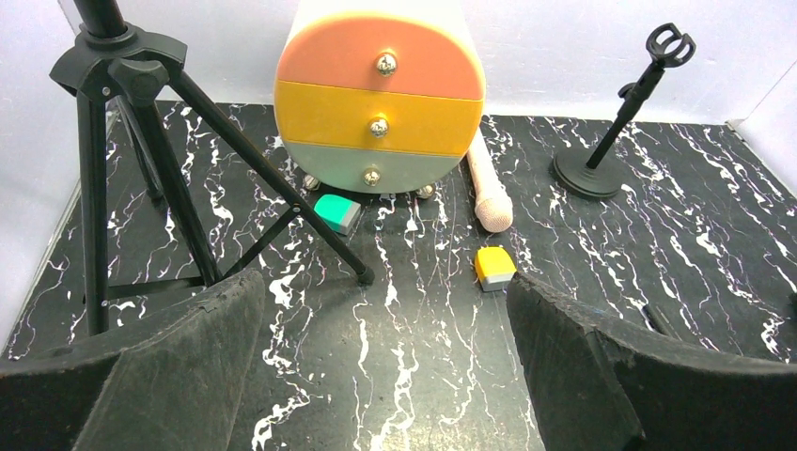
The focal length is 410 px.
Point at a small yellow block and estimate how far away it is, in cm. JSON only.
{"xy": [493, 263], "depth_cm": 49.5}
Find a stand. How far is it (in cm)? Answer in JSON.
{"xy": [123, 61], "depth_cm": 20.9}
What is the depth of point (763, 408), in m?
0.049
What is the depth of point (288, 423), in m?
0.379
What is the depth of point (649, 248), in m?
0.573
